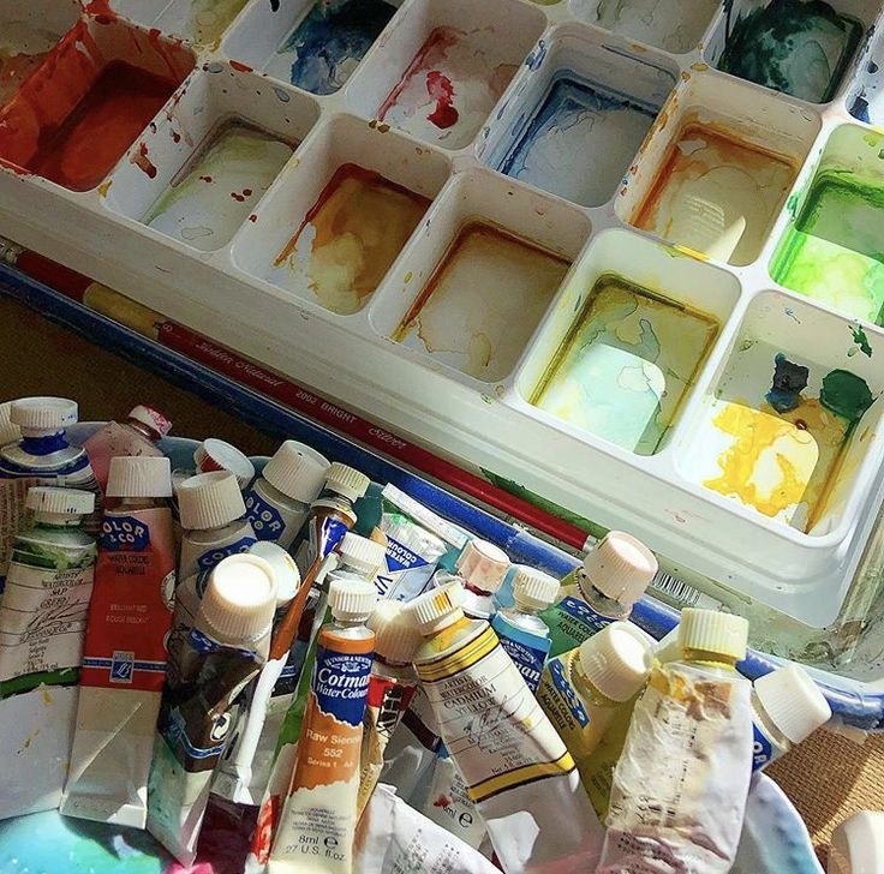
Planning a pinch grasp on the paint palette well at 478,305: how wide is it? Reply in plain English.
My estimate is 4 cm.
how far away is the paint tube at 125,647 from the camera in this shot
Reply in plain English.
Around 34 cm.
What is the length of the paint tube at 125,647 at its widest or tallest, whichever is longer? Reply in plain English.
It's about 8 cm long.
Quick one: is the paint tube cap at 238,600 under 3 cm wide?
Yes.
